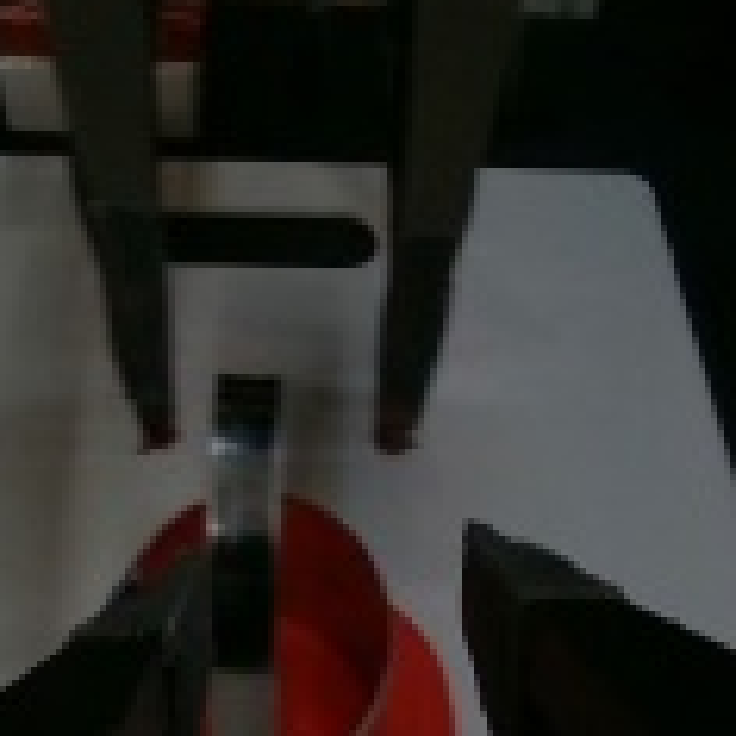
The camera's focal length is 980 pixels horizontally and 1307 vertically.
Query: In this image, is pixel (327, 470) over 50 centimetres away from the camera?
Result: No.
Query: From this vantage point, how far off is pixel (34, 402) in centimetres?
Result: Pixel (34, 402) sits about 28.0 centimetres away.
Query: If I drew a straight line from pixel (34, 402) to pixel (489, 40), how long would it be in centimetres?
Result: They're about 15.9 centimetres apart.
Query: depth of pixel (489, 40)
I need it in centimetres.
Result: The camera is 19.2 centimetres from pixel (489, 40).
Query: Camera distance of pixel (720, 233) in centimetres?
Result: The camera is 34.9 centimetres from pixel (720, 233).
